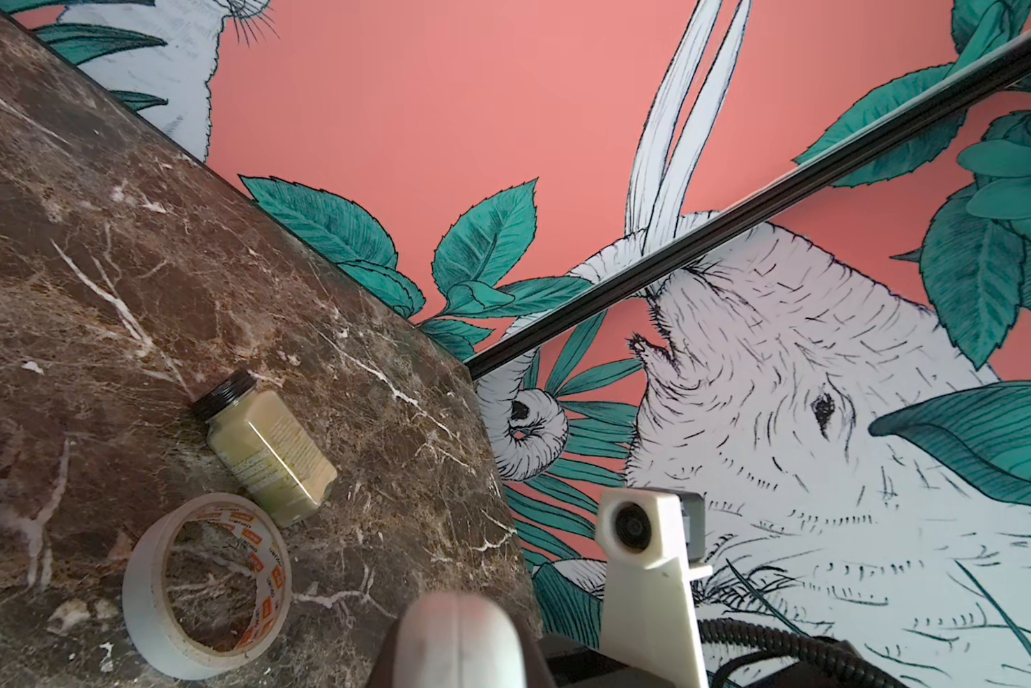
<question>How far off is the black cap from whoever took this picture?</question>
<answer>About 32.1 cm.</answer>
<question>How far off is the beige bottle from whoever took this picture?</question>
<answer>About 31.6 cm.</answer>
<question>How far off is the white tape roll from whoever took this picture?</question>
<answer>About 23.5 cm.</answer>
